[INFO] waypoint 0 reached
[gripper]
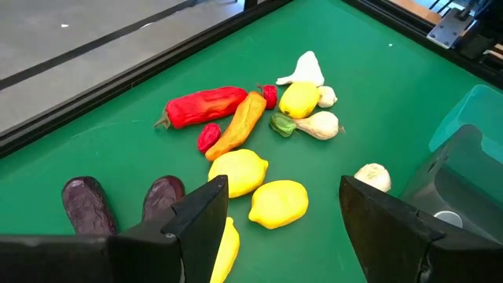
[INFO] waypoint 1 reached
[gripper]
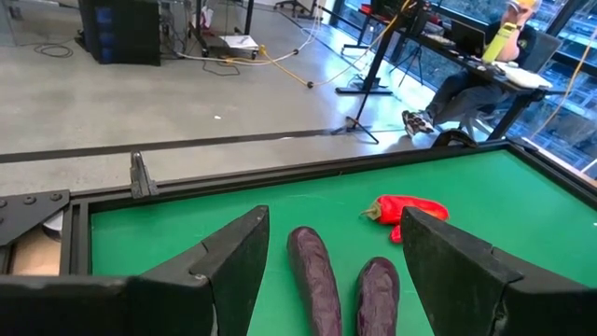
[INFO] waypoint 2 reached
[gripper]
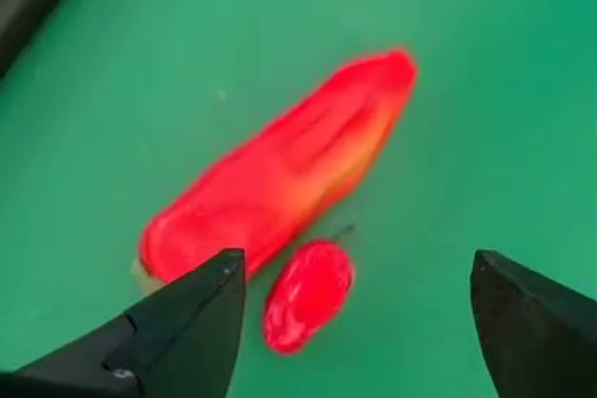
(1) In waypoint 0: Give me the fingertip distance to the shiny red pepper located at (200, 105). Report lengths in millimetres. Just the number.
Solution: 245
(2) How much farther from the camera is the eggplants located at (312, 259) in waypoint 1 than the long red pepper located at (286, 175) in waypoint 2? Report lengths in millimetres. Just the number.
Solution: 146
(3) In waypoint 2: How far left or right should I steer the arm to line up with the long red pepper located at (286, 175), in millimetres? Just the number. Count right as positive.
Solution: -19
